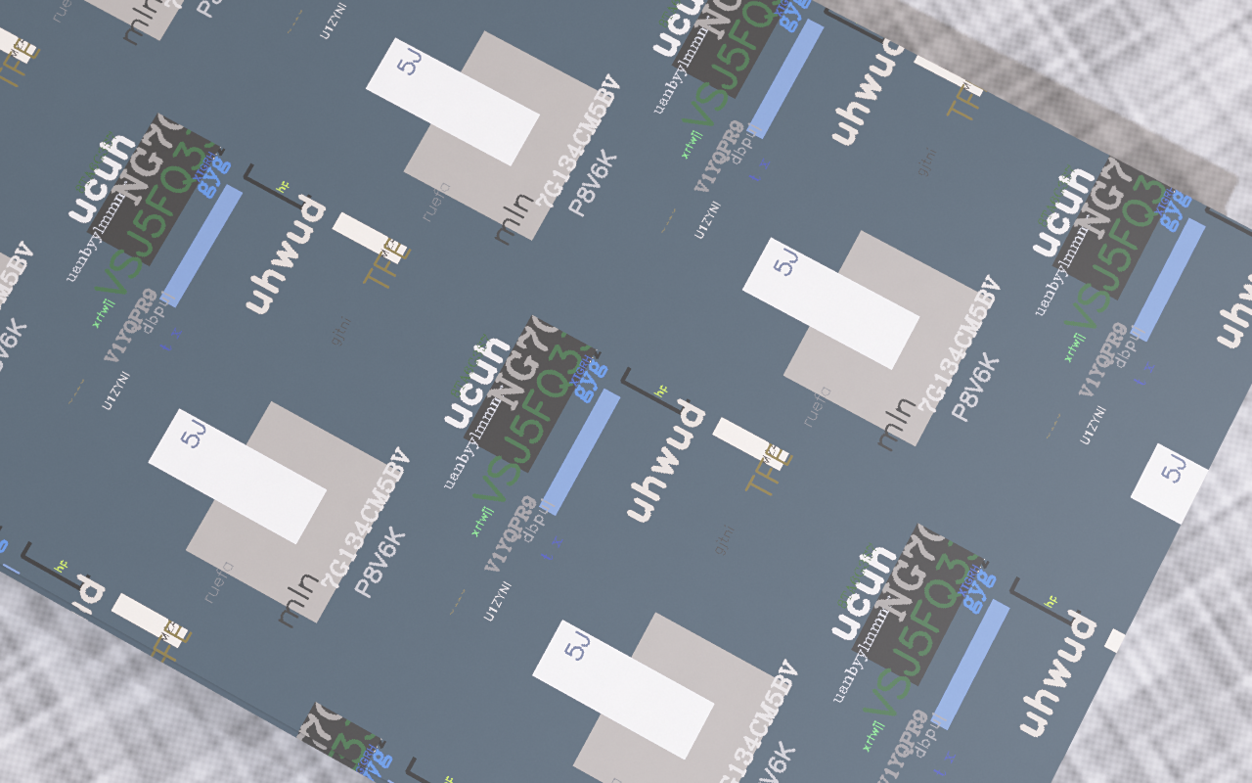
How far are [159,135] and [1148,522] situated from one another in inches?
5.61

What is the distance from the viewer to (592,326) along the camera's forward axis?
241 mm

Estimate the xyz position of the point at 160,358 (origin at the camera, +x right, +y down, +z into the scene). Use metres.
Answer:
(-0.062, -0.004, 0.240)

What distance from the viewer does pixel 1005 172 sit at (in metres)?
0.243

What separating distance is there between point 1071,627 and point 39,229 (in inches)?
5.81

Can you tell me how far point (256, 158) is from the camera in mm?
244

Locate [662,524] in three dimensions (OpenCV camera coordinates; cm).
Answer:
(0.5, 1.8, 23.7)

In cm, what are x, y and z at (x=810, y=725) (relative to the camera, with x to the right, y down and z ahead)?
(2.4, 4.4, 23.4)

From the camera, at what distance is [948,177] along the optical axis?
0.798ft

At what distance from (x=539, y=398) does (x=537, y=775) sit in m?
0.049

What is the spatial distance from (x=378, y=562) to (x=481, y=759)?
2.9 centimetres

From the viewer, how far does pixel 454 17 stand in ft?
0.808

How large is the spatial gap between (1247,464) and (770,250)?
79 millimetres

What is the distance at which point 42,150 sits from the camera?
0.799 ft

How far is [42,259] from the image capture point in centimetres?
24.2

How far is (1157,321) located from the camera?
0.241 metres

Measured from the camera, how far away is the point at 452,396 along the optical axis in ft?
0.785
